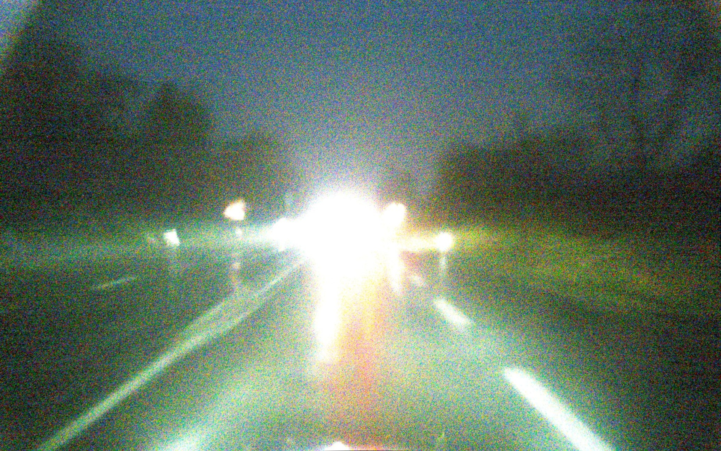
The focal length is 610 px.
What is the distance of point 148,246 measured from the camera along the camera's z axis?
114ft

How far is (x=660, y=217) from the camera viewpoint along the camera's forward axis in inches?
863

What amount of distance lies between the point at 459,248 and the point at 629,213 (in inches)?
473

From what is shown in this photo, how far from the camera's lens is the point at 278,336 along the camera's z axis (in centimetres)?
830

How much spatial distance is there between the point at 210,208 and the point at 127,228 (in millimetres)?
17221

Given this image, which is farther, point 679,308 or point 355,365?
point 679,308

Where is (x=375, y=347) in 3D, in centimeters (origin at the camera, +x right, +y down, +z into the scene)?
(11, 147, 746)

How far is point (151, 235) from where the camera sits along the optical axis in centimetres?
3717

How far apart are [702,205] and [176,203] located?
41401mm

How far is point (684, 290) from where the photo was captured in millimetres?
14985

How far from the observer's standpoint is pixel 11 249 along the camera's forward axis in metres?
23.1

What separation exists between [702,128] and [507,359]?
49.6ft

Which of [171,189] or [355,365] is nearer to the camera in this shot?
[355,365]

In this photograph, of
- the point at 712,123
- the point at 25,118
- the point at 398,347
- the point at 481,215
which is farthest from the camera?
the point at 481,215

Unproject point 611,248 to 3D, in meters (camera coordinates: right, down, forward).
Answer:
(9.39, 0.99, 23.20)

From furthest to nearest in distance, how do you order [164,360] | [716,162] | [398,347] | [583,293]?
[716,162], [583,293], [398,347], [164,360]

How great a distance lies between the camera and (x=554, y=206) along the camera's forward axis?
107 ft

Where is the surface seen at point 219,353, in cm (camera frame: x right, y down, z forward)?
(-171, 146, 704)

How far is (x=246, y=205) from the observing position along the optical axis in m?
54.2

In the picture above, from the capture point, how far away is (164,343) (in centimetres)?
729

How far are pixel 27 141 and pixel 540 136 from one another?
83.9 ft

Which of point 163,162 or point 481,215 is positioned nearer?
point 481,215

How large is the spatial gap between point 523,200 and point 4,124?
27.5 m
